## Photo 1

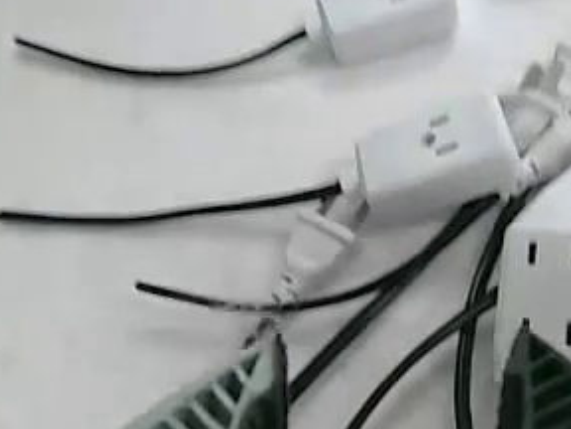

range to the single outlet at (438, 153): 279 mm
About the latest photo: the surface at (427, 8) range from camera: 303 mm
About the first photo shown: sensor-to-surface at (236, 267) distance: 280 mm
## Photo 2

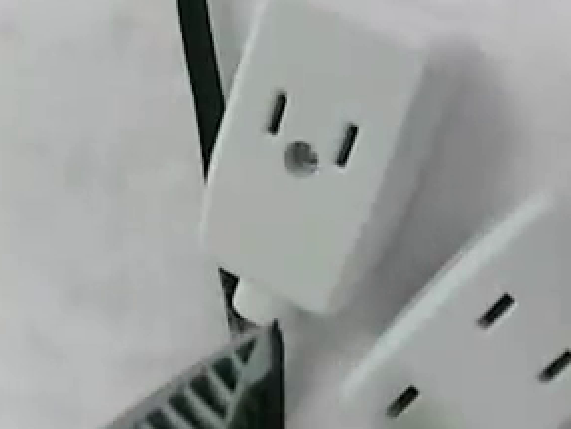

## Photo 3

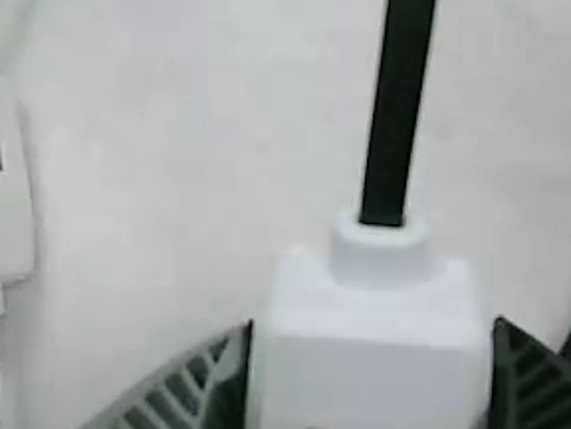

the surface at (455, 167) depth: 171 mm
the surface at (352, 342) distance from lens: 108 mm
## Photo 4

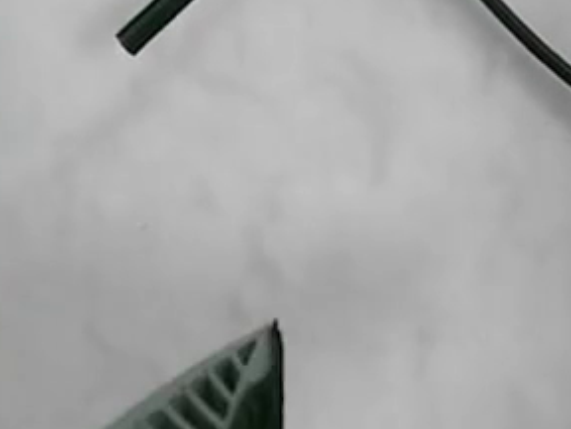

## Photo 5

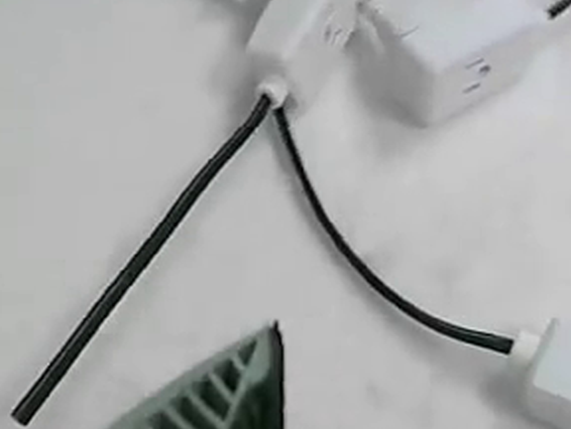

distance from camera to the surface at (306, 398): 246 mm
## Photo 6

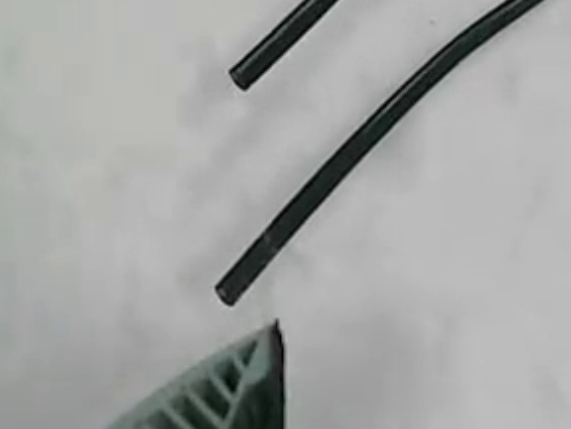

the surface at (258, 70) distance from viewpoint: 177 mm
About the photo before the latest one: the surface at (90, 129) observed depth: 285 mm
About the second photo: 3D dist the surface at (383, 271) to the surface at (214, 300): 32 mm
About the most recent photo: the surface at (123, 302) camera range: 175 mm
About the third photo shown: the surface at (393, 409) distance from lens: 109 mm
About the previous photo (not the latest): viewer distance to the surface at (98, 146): 282 mm
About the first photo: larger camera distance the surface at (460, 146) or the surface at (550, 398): the surface at (460, 146)
